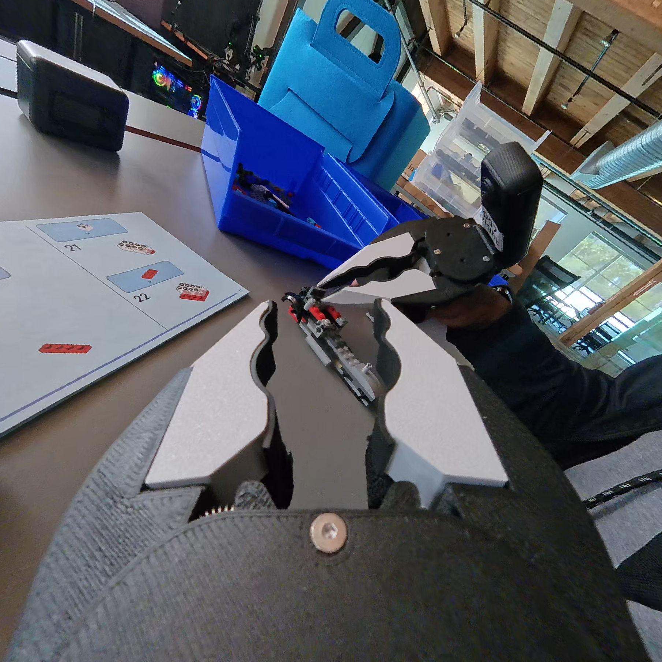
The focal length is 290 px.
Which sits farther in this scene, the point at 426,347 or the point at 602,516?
the point at 602,516

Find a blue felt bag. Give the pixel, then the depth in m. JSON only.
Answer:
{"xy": [337, 78], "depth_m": 0.575}

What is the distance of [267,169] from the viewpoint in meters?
0.550

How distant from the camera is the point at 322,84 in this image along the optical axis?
0.592 m

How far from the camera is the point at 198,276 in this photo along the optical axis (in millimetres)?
254

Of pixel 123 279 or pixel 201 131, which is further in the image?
pixel 201 131

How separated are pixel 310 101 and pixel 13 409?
2.321 feet

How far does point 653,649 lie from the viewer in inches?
6.58

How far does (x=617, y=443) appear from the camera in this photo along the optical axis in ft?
1.010

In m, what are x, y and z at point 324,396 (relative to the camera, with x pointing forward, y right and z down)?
(0.236, -0.005, 0.053)

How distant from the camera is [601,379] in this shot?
353mm

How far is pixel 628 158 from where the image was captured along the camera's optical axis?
3.698 metres

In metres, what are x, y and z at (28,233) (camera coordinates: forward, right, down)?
(0.191, -0.197, -0.063)

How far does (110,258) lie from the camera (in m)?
0.214

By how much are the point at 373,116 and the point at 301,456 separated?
25.06 inches

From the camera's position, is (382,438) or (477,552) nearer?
(477,552)

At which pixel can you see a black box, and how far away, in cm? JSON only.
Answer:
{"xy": [72, 97], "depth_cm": 27.5}

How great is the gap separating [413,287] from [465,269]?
4.7 centimetres

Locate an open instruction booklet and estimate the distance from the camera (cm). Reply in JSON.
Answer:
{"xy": [91, 306], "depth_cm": 17.8}

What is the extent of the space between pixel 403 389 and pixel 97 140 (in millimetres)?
409
